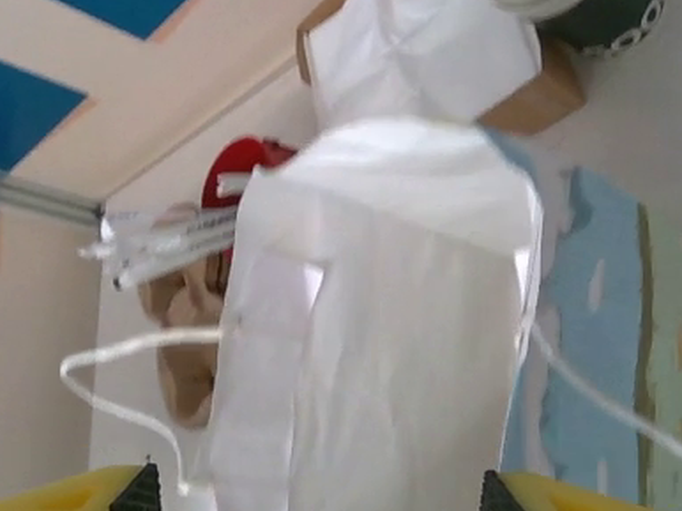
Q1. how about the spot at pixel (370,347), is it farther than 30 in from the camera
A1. Nope.

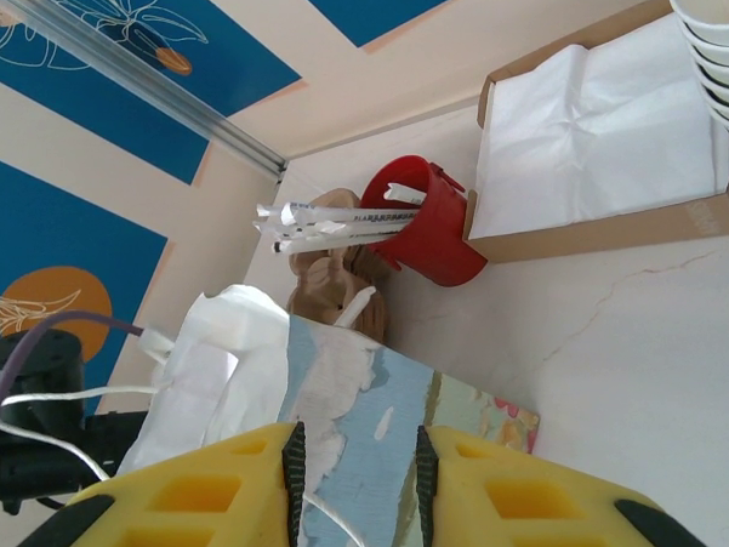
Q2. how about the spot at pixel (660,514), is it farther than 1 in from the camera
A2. Yep.

